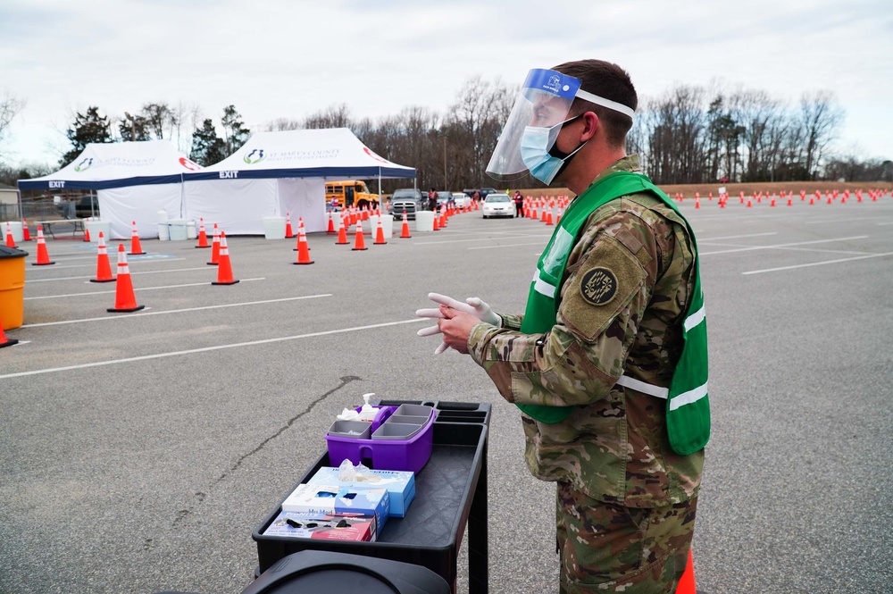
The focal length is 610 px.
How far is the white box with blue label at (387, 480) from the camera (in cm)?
183.7
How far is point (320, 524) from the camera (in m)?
1.63
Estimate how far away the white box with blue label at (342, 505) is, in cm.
171.1
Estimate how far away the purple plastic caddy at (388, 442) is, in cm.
201.8
